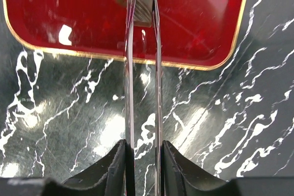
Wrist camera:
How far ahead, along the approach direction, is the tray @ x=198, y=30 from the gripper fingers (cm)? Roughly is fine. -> I'd say 14 cm.
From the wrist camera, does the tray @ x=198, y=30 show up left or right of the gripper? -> I'm going with right.
